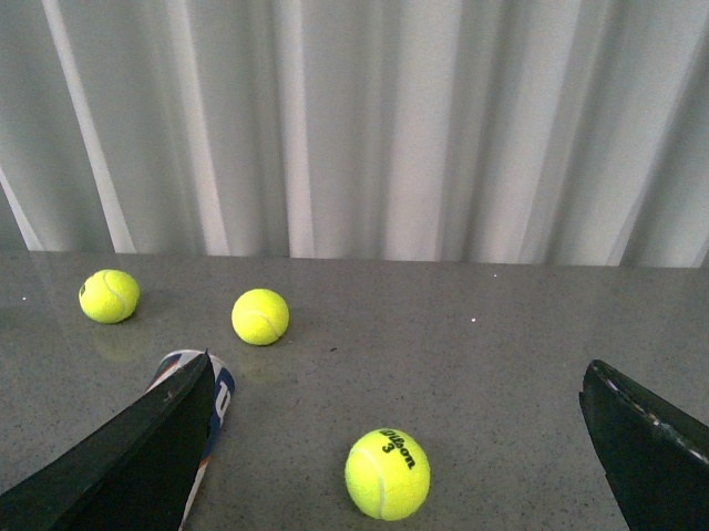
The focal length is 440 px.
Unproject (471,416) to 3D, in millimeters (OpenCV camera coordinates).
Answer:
(117, 147, 444)

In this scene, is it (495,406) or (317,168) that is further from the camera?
(317,168)

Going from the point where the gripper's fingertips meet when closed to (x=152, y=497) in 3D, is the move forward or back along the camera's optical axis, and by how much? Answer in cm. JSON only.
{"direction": "back", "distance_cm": 2.4}

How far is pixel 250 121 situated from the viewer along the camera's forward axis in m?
0.63

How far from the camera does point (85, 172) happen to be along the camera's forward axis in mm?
671

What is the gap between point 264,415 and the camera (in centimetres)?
44.1

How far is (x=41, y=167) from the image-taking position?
0.67 m

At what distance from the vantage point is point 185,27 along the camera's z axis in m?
0.54

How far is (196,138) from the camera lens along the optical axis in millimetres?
624

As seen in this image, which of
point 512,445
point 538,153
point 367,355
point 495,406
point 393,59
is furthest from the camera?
point 538,153

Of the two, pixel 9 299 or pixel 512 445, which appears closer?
pixel 512 445

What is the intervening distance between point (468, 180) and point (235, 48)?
1.249 feet

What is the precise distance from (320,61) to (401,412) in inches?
17.36

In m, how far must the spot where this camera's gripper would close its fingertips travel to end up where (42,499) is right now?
0.07

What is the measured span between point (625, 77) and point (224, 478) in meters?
0.69

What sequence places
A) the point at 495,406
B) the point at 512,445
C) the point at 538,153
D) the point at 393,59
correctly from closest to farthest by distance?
the point at 512,445 < the point at 495,406 < the point at 393,59 < the point at 538,153

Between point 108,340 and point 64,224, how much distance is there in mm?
305

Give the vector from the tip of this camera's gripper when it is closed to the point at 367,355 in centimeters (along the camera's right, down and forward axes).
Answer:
(0.6, 7.7, 41.9)

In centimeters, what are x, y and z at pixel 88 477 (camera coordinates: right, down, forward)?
(-3.9, 3.0, 6.4)

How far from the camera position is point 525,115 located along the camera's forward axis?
0.61m

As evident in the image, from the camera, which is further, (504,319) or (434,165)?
(434,165)

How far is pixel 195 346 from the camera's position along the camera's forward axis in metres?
0.53

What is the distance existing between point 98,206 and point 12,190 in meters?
0.12

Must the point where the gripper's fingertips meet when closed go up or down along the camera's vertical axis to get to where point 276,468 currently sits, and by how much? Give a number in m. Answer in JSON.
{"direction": "down", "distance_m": 0.154}

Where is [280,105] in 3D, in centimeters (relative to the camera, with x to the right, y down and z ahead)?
(-10.2, -22.8, 60.7)

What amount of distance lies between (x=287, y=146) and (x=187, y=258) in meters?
0.25

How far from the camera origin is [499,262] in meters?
0.73
